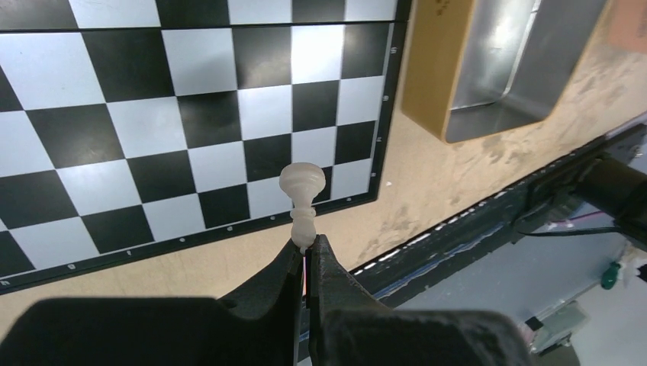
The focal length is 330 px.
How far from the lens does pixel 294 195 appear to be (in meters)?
0.134

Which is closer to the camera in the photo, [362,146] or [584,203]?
[362,146]

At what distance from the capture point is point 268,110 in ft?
0.637

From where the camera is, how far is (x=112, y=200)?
18.5 centimetres

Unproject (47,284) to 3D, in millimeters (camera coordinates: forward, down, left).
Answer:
(215, 65, 186)

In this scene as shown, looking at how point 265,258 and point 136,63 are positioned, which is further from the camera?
point 265,258

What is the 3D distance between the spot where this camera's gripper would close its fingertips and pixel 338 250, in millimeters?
183

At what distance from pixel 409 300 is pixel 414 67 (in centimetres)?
32.0

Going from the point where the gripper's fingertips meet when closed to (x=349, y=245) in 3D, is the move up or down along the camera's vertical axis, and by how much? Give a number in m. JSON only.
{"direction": "down", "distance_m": 0.035}

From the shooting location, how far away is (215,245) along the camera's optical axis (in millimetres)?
257

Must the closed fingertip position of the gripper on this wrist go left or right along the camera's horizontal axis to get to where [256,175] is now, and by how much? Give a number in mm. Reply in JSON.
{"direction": "left", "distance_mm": 39}

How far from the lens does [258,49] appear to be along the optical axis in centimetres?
17.2

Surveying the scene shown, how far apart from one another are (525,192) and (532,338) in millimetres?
542

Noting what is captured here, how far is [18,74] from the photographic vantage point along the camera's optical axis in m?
0.138

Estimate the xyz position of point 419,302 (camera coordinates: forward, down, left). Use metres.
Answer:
(0.452, 0.161, -0.126)

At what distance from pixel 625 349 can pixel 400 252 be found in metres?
2.582

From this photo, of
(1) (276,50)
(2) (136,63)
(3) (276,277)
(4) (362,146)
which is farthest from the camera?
(4) (362,146)

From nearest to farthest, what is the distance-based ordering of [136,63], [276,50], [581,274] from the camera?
[136,63]
[276,50]
[581,274]

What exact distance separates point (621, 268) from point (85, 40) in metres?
1.035

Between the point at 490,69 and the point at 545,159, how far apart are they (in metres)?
0.194

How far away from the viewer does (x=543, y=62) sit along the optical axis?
0.258m

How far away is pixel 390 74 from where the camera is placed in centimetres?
21.6

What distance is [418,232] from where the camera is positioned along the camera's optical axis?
1.214 ft

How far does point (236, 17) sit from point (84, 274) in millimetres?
183

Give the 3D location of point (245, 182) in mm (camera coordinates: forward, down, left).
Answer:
(215, -2, 54)

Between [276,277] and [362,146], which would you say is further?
[362,146]

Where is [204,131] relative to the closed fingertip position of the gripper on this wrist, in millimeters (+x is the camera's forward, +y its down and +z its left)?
(36, -56, 62)
